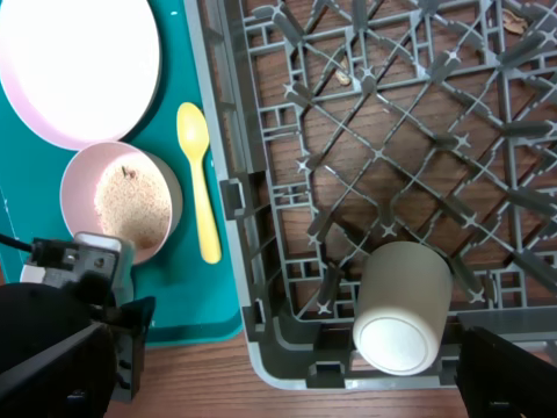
Q: is the robot's hand on the left or right of the grey rack seen at (542, 143) in this shot?
A: left
Q: Moving the gripper 400 millimetres ahead, are its fingertips carried past the grey rack seen at (542, 143)? (yes/no)
A: Yes
Q: Which side of the image would the white cup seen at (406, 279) move toward on its way to the grey rack seen at (542, 143), the left or the right?
A: right
Q: In the wrist camera image, which vertical direction is the grey rack seen at (542, 143) from the white cup? Reply with down or up.
A: up
